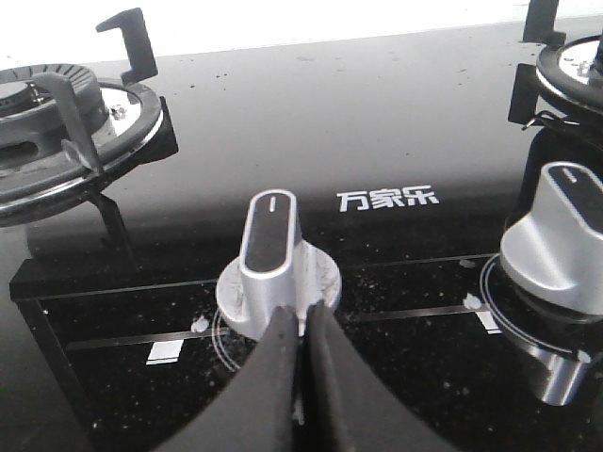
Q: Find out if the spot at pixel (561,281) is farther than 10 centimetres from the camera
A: Yes
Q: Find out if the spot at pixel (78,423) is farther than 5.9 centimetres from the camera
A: Yes
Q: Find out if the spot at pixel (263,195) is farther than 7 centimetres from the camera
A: Yes
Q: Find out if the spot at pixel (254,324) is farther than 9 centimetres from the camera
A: Yes
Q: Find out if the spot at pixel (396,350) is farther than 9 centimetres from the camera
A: Yes
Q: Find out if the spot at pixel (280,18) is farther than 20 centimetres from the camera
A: Yes
